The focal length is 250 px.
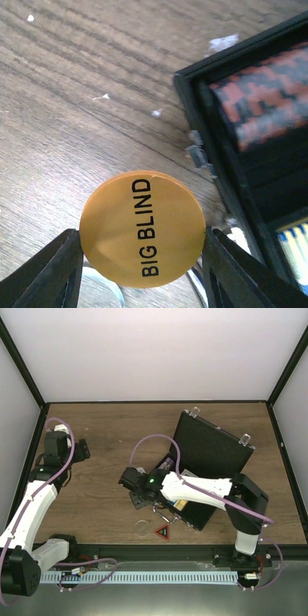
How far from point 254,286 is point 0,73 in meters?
0.177

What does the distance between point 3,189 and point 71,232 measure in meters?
0.108

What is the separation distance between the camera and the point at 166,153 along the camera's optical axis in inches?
6.42

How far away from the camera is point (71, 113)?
0.523 feet

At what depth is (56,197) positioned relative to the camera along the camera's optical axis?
16.5 cm

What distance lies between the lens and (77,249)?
8.7 cm

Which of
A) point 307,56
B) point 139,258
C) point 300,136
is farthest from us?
point 300,136

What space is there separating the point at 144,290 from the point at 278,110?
14.3 centimetres

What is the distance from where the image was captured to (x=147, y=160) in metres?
0.163

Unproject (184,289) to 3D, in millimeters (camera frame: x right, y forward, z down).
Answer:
(21, 174, 93)

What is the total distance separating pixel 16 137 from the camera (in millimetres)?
160

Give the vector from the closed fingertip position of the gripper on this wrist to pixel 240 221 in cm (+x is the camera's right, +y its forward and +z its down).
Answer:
(5.0, 3.9, 0.1)

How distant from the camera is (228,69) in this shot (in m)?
0.128

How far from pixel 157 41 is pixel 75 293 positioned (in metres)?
0.141

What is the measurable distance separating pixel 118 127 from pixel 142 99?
24 millimetres

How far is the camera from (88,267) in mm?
170

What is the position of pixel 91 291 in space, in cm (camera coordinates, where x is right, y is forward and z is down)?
(-4.3, 17.0, 9.5)

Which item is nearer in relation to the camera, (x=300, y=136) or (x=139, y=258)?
(x=139, y=258)

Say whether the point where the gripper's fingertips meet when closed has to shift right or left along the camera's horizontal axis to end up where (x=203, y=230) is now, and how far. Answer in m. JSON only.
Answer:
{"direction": "right", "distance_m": 0.022}

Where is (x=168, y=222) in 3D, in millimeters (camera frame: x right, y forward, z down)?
(5, 91, 25)

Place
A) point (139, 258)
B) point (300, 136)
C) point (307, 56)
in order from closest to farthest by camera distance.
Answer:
point (139, 258), point (307, 56), point (300, 136)

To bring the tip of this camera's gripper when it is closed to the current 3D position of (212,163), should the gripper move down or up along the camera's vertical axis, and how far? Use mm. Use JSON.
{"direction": "up", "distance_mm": 30}

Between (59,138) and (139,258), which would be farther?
(59,138)

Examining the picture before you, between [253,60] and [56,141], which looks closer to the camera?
[253,60]

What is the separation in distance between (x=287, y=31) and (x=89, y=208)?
0.405ft

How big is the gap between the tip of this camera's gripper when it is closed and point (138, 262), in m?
0.006

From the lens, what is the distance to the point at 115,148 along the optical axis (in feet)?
0.532
